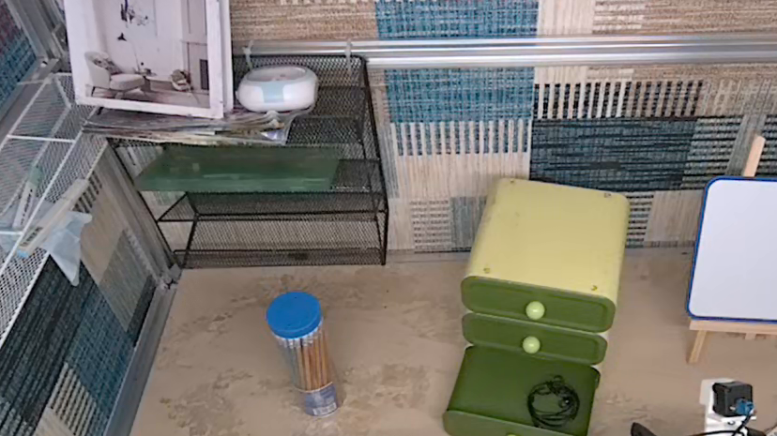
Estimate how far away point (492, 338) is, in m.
0.970
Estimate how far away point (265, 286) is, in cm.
119.9
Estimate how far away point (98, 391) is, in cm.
106.7
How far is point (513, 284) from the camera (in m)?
0.890
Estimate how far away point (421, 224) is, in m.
1.223
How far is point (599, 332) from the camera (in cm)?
93.3
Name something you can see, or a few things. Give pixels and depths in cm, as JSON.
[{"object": "black earphones round coil", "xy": [551, 401], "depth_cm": 103.3}, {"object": "black earphones large loop", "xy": [532, 395], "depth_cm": 103.5}, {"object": "small whiteboard on easel", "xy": [775, 256], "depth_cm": 99.6}, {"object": "black wire shelf rack", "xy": [315, 197], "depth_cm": 116.8}, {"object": "green three-drawer cabinet", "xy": [540, 286], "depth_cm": 88.9}, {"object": "green sheet on shelf", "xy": [168, 172], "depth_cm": 102.2}]
